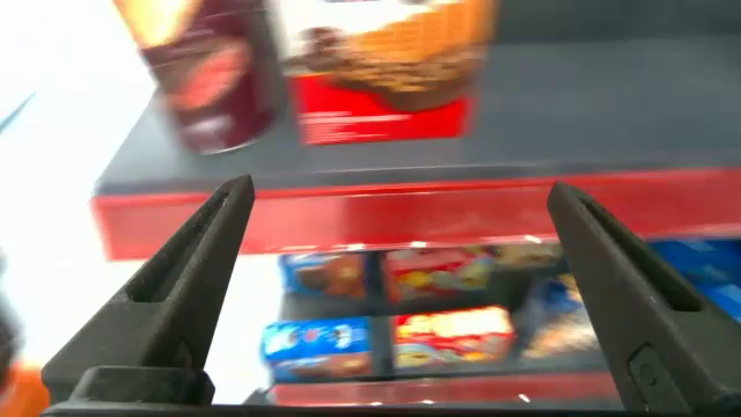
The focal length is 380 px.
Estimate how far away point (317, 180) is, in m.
0.213
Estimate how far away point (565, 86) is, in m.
0.260
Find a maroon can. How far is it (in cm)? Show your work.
Location: (206, 56)
Edge pixels: (160, 82), (259, 34)
Span in the image = √((259 - 160)² + (82 - 34)²) = 110 px
True span ≈ 5.8 cm
Distance from the camera = focal length · true span / span in the image = 380 · 5.8 / 110 = 20.0 cm
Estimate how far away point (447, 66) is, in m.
0.192
